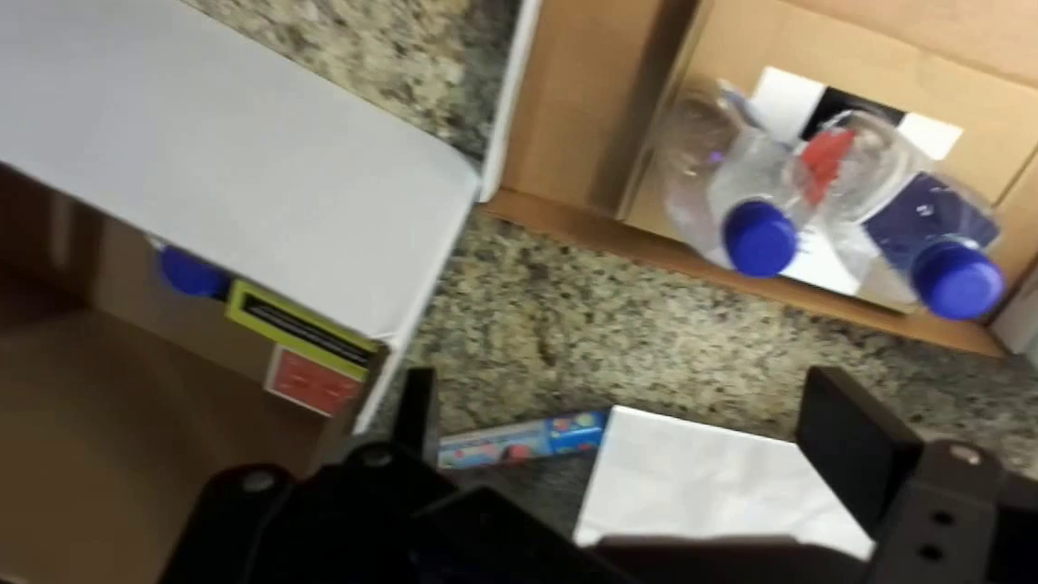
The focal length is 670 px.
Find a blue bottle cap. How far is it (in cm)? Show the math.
Position in the image: (761, 239)
Opposite edges: (760, 201), (760, 277)
Size in the image = 277 - 201 = 76 px
True size ≈ 3.4 cm
Depth = focal length · true size / size in the image = 670 · 3.4 / 76 = 30.0 cm
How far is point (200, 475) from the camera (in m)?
0.559
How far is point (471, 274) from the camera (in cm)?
56.3
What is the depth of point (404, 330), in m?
0.305
